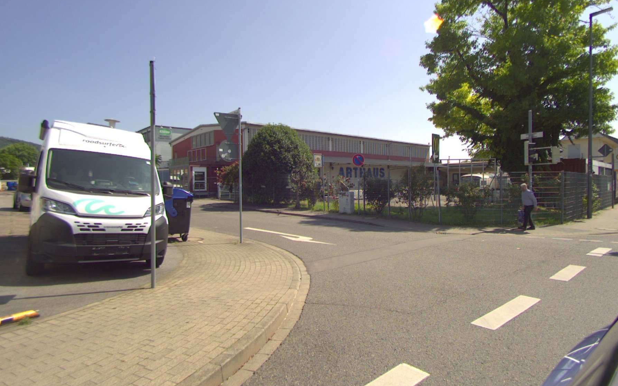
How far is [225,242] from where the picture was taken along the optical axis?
9.67 m

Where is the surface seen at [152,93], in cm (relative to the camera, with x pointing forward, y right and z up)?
(478, -221, 136)

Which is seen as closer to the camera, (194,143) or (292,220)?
(292,220)

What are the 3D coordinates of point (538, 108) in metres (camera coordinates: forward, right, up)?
(16.83, 11.08, 3.94)

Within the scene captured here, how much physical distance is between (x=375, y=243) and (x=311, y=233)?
2.64m

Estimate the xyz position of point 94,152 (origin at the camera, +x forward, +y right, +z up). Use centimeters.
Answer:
(621, -395, 72)

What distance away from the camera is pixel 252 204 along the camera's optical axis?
24.4 meters

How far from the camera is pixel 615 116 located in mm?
19267

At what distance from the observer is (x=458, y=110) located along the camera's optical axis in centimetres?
2230

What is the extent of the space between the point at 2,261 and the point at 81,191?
219 centimetres

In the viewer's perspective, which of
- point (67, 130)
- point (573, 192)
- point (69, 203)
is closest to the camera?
point (69, 203)

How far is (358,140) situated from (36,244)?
1824 inches

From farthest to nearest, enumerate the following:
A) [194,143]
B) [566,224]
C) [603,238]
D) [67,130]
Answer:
1. [194,143]
2. [566,224]
3. [603,238]
4. [67,130]

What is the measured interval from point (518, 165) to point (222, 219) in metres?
17.0

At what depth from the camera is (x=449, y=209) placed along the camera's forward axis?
56.4 feet

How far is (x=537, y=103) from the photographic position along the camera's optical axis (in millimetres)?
17161

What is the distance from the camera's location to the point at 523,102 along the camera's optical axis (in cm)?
1683

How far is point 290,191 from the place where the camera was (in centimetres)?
2193

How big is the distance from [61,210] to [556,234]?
1373 centimetres

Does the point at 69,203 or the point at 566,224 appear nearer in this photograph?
the point at 69,203

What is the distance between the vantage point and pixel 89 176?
6736 mm

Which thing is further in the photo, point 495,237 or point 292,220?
point 292,220

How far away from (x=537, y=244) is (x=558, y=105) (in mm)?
11770
